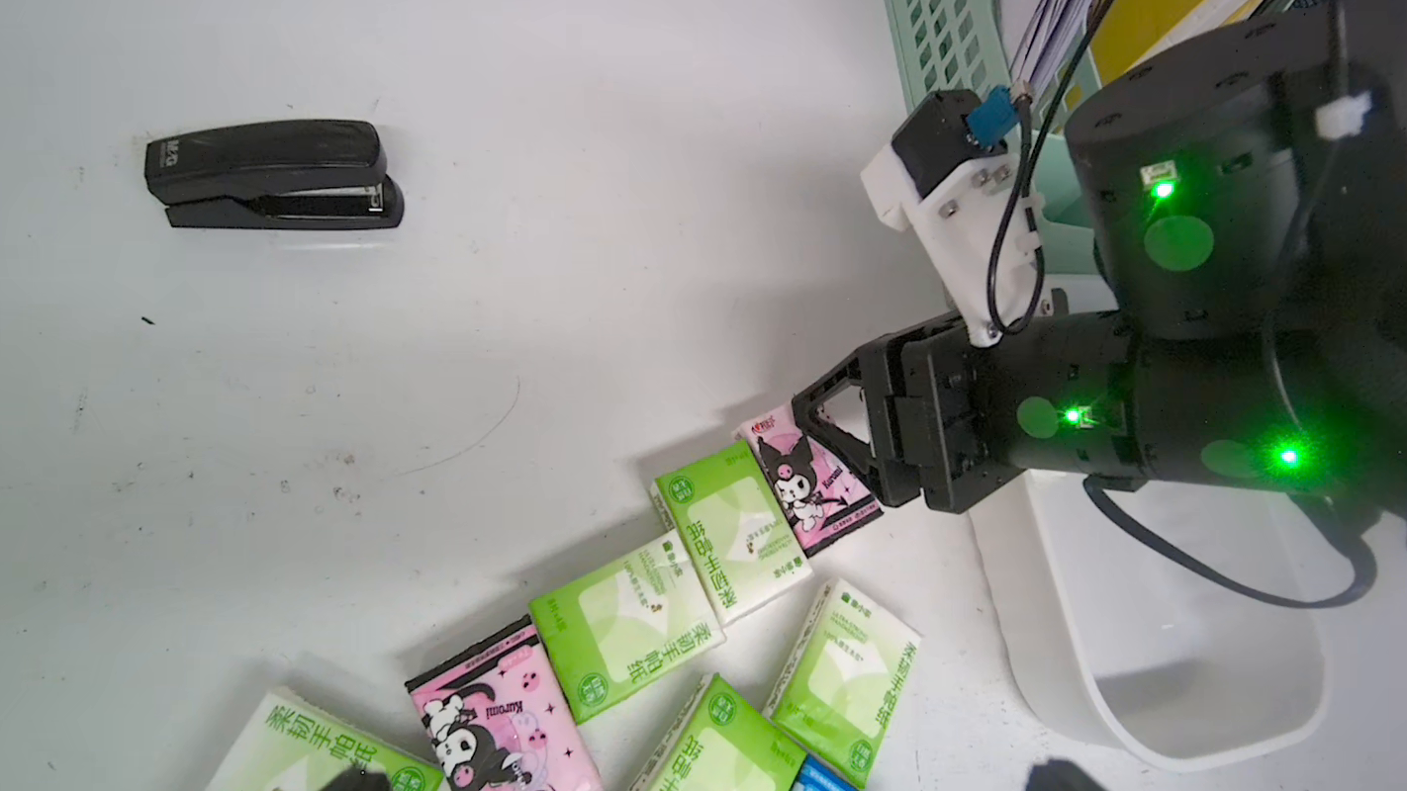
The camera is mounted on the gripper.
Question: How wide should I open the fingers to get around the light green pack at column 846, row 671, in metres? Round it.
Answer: 0.05 m.

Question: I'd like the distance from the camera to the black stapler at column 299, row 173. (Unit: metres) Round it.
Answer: 0.31 m.

